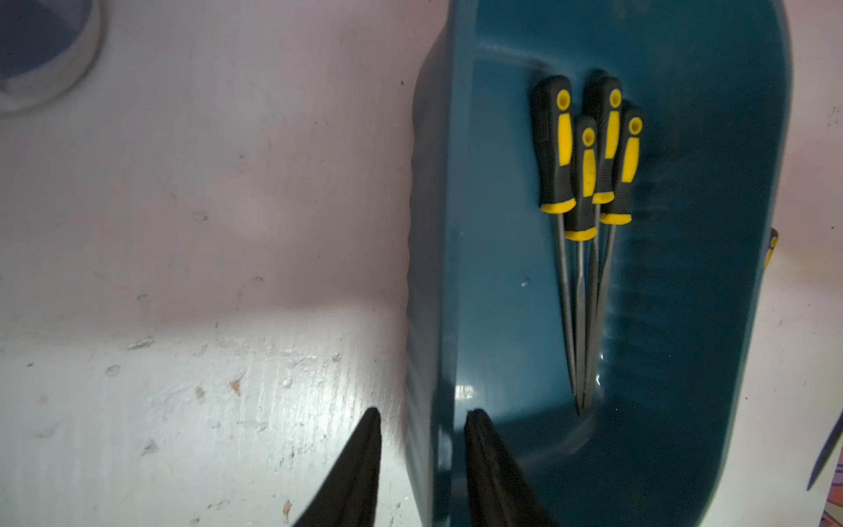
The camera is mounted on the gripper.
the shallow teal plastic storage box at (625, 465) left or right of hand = right
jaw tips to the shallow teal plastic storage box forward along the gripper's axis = 4.0 centimeters
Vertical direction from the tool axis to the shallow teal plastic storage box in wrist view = down
